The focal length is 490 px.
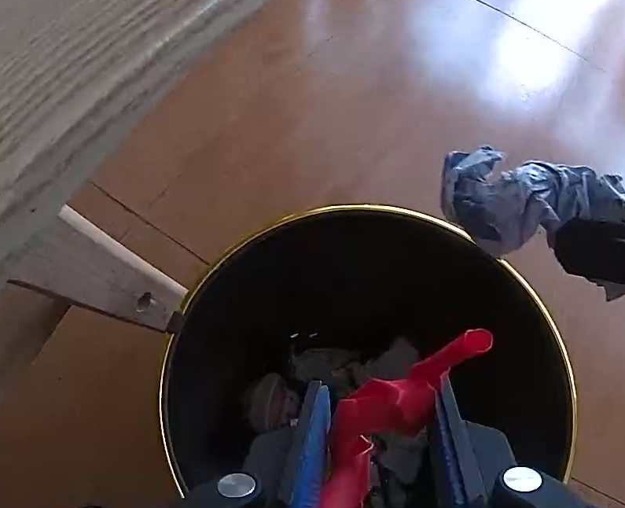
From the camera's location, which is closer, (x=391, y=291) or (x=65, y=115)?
(x=65, y=115)

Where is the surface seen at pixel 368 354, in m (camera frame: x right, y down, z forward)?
(0.050, 0.091, 0.429)

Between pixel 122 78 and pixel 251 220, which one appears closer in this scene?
pixel 122 78

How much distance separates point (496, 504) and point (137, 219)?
0.589 meters

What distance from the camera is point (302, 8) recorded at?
841mm

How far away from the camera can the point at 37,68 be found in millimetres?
90

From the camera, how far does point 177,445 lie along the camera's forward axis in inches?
9.36

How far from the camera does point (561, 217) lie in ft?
0.438

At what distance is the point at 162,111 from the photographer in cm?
68.5

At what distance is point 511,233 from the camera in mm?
137

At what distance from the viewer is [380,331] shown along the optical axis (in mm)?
408

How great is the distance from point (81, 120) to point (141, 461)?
467mm

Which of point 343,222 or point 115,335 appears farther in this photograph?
point 115,335

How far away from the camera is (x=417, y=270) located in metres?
0.336

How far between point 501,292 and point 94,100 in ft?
0.934

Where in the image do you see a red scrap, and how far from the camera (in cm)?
(386, 403), 10.7 cm

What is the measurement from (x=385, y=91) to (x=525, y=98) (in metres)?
0.265

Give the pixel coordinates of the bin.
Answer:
(527,281)

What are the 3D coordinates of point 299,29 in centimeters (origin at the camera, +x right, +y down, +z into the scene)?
(-3.3, -40.3, 80.5)
